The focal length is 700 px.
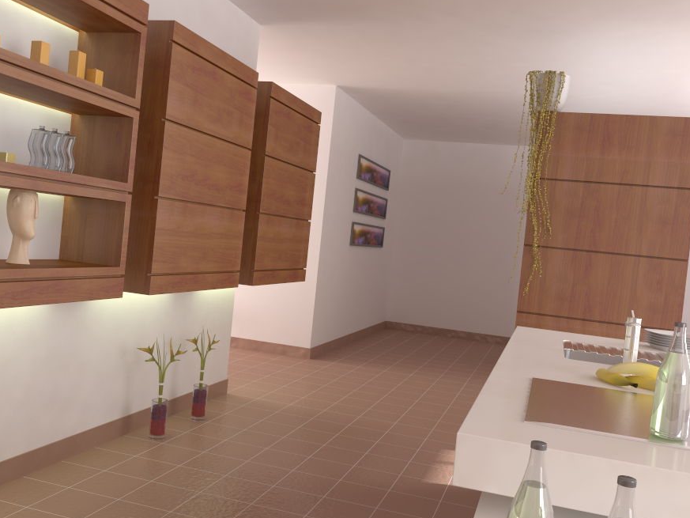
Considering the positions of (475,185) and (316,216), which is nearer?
(316,216)

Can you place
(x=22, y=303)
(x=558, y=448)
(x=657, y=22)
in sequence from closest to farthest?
1. (x=558, y=448)
2. (x=22, y=303)
3. (x=657, y=22)

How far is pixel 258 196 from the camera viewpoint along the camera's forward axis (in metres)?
4.11

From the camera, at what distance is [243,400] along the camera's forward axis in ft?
15.2

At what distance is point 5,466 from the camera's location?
112 inches

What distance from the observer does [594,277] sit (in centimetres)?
408

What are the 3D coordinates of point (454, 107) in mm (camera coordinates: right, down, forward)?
(1068, -1468, 6822)

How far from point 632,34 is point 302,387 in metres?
3.22

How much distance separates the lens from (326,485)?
3.21 meters

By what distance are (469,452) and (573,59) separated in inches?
162

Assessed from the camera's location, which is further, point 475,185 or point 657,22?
point 475,185

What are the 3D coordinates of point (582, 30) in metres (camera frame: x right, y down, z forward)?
(1.41, -1.35, 4.16)

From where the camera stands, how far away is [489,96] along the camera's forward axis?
6.16m

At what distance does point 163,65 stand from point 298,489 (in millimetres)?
1960

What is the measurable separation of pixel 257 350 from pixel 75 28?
4098 mm

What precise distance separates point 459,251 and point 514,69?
404cm

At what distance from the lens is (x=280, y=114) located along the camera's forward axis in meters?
4.24

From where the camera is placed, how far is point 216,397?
464 centimetres

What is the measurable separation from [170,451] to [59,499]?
747 millimetres

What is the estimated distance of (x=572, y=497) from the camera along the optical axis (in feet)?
4.08

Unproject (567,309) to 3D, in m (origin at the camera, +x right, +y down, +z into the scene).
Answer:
(1.30, 0.30, 4.12)

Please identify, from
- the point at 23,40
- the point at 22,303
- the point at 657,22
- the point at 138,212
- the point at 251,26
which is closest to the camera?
the point at 22,303
